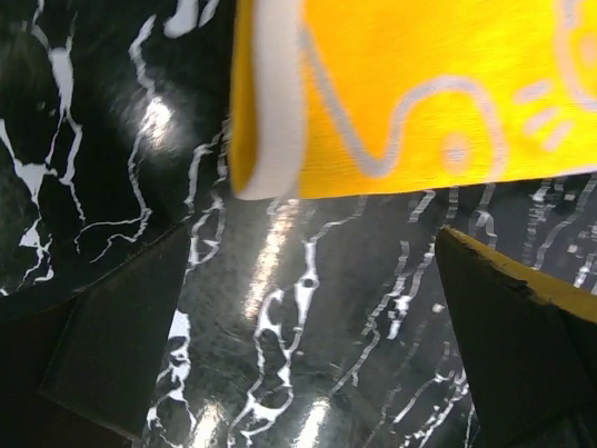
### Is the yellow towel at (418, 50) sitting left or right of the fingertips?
right

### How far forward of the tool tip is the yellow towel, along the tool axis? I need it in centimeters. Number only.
7.6

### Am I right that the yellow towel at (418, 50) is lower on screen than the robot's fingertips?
no

